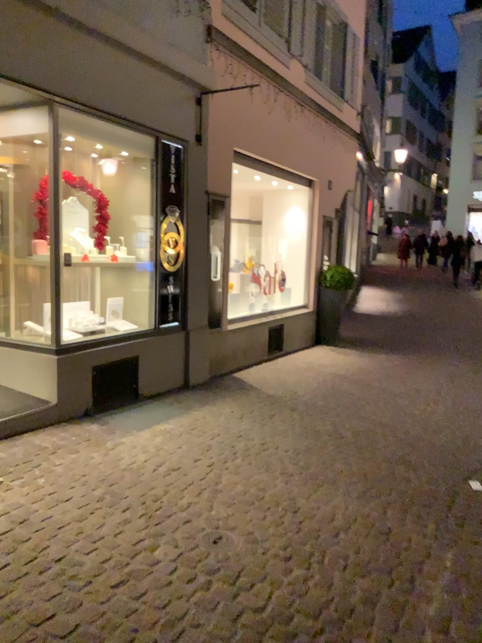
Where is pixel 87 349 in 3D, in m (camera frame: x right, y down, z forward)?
(-1.23, 0.28, 4.35)

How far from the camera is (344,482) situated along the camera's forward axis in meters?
3.48

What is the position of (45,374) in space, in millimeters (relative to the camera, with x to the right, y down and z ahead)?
(-1517, 465, 4184)

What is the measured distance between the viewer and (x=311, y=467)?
12.1ft

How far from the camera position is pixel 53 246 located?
4.06 metres

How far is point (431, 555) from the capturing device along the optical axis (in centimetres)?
266

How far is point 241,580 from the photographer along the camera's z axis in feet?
7.46

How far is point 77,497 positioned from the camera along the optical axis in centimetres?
289

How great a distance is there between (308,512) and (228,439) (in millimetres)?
1173

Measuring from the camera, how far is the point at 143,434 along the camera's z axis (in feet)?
13.1

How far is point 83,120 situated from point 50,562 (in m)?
3.19

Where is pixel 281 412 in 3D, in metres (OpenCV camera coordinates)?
(0.37, 0.89, 4.89)

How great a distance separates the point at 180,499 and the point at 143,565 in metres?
0.68

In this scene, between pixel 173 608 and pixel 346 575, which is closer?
pixel 173 608

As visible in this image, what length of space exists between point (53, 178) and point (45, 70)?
28.9 inches

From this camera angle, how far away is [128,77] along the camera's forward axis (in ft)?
14.9

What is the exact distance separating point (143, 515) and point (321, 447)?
5.72ft

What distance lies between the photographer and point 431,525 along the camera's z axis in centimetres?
301

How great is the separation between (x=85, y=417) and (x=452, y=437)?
3174 millimetres
